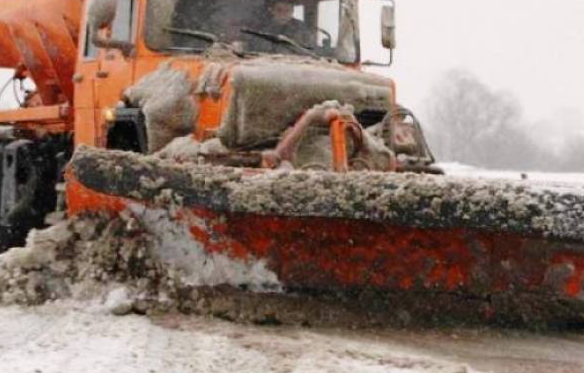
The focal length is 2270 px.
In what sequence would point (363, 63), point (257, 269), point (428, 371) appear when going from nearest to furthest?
point (428, 371), point (257, 269), point (363, 63)

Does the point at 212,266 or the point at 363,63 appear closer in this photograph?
the point at 212,266

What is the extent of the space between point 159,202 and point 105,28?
3267mm

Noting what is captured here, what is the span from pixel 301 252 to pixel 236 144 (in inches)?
60.5

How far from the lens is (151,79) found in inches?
524

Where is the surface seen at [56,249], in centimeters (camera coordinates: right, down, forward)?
(-118, 32, 1142)

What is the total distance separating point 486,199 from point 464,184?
0.45 ft

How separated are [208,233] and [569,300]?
1988 mm

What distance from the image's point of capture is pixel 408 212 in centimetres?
1037

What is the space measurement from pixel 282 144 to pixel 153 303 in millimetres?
1404

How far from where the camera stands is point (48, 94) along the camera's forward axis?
18.1 meters

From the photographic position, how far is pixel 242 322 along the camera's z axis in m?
10.9

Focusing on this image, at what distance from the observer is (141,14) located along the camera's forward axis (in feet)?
45.0

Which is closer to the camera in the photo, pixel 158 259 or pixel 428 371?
pixel 428 371

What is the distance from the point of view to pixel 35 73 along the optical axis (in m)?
18.5

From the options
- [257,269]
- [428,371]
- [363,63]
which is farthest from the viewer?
[363,63]

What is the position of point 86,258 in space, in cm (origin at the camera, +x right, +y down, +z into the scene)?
(-102, 36, 1126)

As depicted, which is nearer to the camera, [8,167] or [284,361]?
[284,361]

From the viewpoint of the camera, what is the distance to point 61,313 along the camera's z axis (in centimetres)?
1082

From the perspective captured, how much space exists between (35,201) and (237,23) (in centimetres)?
351

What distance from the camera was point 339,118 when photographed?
12.0 meters

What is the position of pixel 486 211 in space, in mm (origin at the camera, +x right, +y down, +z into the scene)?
(897, 115, 10490)

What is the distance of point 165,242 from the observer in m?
11.0
